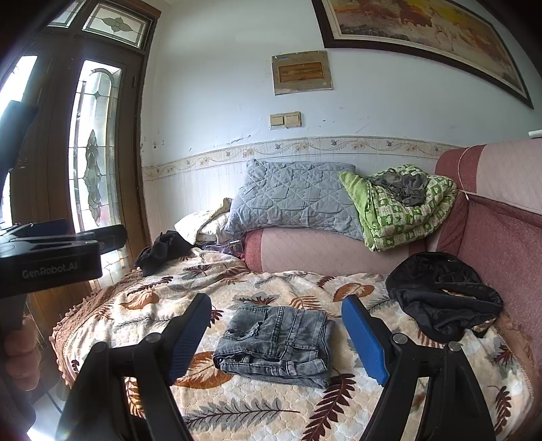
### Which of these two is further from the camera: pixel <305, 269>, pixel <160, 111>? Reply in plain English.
From the camera's viewpoint, the farther of pixel <305, 269> and pixel <160, 111> is pixel <160, 111>.

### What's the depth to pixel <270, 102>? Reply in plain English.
The distance from the camera to pixel <270, 102> is 979 millimeters.

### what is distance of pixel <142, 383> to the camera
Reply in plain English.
In this image, the depth of pixel <142, 383> is roughly 48 millimeters.

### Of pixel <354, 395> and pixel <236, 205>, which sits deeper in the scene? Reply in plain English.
Comparing pixel <354, 395> with pixel <236, 205>, the object at greater depth is pixel <236, 205>.

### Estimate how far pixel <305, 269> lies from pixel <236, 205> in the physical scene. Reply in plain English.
distance from pixel <236, 205> to pixel <305, 269> is roughly 401 millimeters

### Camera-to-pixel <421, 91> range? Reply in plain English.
In this image, the depth of pixel <421, 91> is roughly 728 millimeters.

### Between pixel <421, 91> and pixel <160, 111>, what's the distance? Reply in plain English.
The 3D distance between pixel <421, 91> and pixel <160, 111> comes to 1721 millimeters.

